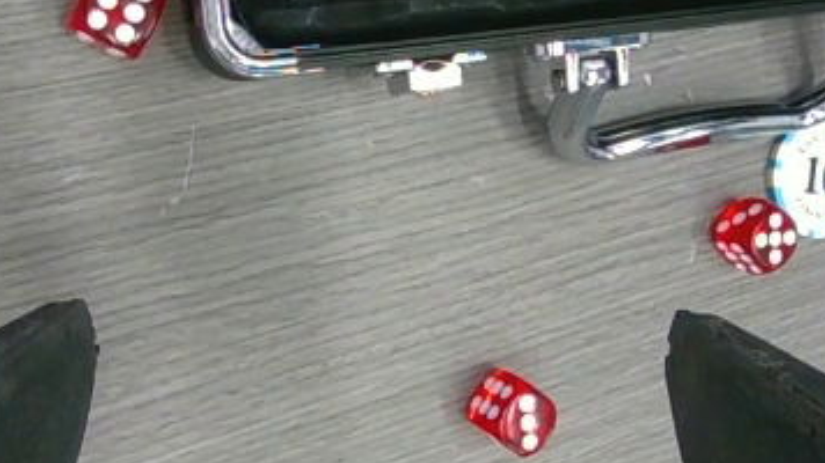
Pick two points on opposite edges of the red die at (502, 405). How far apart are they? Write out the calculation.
True span ~ 2.4 cm
Edge pixels: (477, 388), (550, 437)
Apparent span = sqrt((550 - 477)**2 + (437 - 388)**2) = 88 px
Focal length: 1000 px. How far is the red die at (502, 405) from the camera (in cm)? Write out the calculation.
Distance = focal length * true span / apparent span = 1000 * 2.4 / 88 = 27.3 cm
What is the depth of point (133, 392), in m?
0.247
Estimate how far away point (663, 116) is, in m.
0.299
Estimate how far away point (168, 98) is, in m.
0.245
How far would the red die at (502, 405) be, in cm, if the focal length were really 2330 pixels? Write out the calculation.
Distance = focal length * true span / apparent span = 2330 * 2.4 / 88 = 63.5 cm
